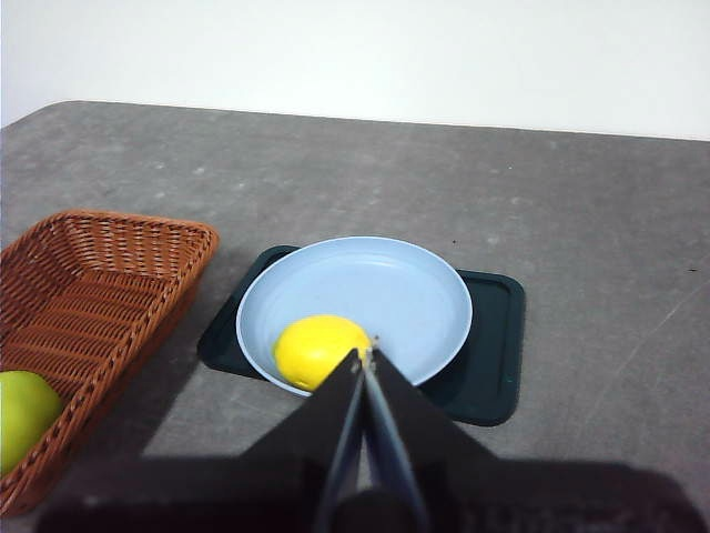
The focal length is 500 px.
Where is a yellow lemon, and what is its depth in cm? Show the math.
Pixel: (316, 349)
Endpoints: (279, 372), (353, 322)
Size in the image = √((353 − 279)² + (372 − 322)²) = 89 px
Physical size ≈ 6.6 cm
Depth = focal length × physical size / size in the image = 500 × 6.6 / 89 = 37.1 cm
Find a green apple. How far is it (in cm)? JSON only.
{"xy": [21, 413], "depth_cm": 31.2}
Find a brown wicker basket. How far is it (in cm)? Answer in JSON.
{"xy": [100, 289], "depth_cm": 48.9}
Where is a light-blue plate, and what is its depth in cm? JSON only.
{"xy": [388, 289], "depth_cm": 46.8}
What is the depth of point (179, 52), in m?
0.813
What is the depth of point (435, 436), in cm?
8.5
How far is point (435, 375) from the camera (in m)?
0.397
